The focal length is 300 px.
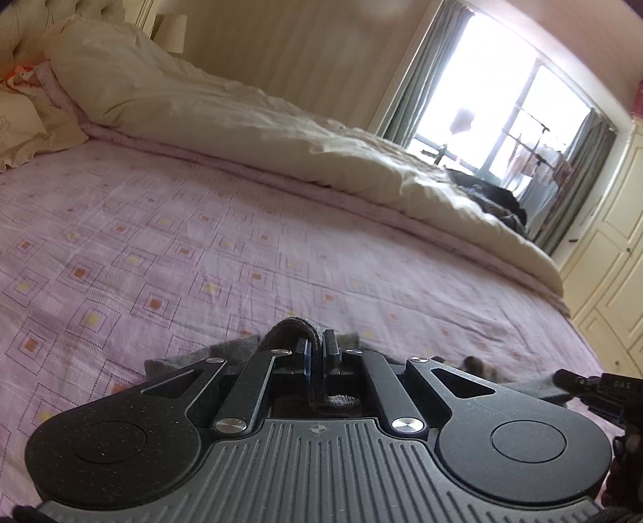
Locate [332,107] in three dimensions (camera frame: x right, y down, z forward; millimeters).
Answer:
(105, -1120, 1869)

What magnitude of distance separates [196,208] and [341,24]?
2.01 m

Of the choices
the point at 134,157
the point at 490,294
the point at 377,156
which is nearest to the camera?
the point at 134,157

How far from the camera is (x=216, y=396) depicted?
7.8cm

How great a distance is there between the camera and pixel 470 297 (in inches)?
19.86

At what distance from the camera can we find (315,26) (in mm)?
1587

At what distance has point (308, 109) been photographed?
189.7 centimetres

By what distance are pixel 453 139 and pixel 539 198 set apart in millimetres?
842

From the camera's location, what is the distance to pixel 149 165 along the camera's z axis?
1.424 feet

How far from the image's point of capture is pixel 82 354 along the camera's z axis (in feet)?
0.52

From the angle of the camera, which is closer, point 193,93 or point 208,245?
point 208,245

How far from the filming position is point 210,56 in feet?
5.83

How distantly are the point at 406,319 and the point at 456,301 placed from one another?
0.531ft

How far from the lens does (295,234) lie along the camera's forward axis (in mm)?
431

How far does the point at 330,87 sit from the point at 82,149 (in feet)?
5.98

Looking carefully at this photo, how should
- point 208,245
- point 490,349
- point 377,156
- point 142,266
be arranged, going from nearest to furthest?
point 142,266
point 208,245
point 490,349
point 377,156

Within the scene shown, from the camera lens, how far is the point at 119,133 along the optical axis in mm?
453

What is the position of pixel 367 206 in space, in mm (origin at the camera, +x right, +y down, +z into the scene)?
(103, -128, 609)

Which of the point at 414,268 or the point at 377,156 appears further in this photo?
the point at 377,156

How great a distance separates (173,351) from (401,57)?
215.4 cm

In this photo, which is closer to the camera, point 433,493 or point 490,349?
point 433,493

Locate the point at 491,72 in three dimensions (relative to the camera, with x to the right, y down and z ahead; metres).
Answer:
(1.532, -1.734, 1.881)

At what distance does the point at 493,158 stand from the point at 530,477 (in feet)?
9.57
